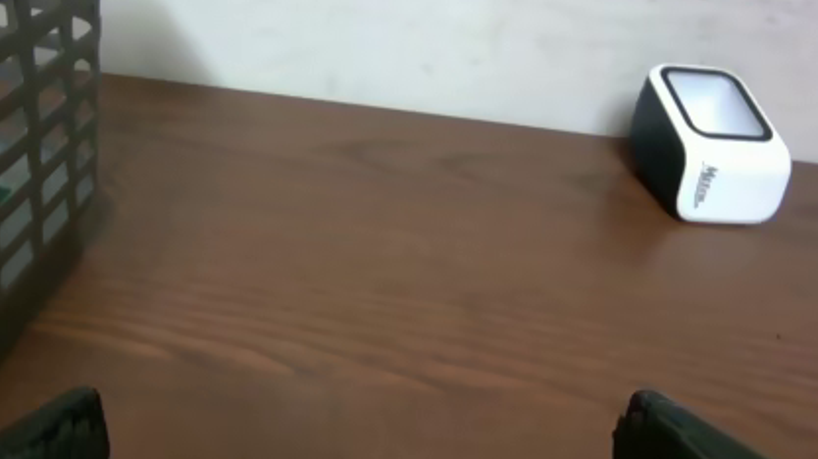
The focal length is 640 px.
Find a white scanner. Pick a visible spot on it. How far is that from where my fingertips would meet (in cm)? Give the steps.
Where the fingertips would meet: pixel (351, 424), depth ≈ 9.5 cm
White scanner: pixel (711, 146), depth ≈ 46.7 cm
Ahead = object depth - fingertip depth = 46.7 - 9.5 = 37.2 cm
Right of the fingertips ≈ 26.1 cm
Down from the fingertips ≈ -7.3 cm
Distance = sqrt(ahead^2 + right^2 + down^2) = sqrt(37.2^2 + 26.1^2 + (-7.3)^2) = 46.0 cm
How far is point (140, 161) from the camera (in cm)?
48.4
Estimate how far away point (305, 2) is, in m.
0.58
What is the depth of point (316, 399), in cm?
30.8
